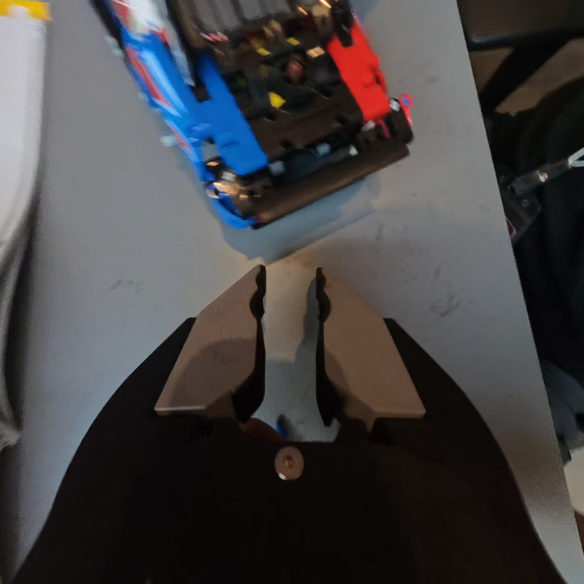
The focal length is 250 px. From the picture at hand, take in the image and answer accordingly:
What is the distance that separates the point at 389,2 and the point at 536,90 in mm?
1491

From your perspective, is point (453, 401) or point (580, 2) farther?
point (580, 2)

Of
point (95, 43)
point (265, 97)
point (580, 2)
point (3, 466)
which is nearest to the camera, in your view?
point (265, 97)

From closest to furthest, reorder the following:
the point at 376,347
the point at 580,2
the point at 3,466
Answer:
the point at 376,347, the point at 3,466, the point at 580,2

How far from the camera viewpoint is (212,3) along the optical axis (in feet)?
0.327

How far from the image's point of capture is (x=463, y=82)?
7.63 inches

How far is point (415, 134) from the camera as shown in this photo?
0.185 m

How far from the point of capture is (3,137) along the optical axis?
0.147 m

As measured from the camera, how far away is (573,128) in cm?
21.4

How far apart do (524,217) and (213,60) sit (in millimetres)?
268

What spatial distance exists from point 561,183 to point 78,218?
1.201ft

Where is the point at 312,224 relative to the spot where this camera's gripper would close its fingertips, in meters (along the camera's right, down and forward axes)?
(0.015, -0.032, 0.018)

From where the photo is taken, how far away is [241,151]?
111 millimetres

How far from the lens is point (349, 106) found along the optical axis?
11.9 cm

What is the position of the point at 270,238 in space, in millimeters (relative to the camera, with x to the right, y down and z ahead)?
(-15, -37, 166)

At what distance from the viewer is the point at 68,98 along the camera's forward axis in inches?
6.08

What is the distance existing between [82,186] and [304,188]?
5.52 inches

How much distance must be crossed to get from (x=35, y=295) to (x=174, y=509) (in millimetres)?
169

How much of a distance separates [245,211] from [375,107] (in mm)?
83

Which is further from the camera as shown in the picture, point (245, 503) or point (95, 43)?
point (95, 43)

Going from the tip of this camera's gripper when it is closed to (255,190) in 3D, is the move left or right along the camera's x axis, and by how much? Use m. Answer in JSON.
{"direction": "left", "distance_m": 0.017}

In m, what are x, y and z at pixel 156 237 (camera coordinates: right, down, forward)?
(-0.086, -0.035, 0.156)

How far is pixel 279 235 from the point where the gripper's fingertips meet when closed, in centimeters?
2.9

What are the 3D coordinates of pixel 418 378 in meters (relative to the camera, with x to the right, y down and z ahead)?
(0.037, 0.025, 0.072)

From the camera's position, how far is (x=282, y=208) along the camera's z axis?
119mm

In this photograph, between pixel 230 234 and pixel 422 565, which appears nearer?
pixel 422 565

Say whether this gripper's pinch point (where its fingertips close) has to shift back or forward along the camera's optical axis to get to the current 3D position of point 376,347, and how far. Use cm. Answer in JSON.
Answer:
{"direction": "back", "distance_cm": 7.1}
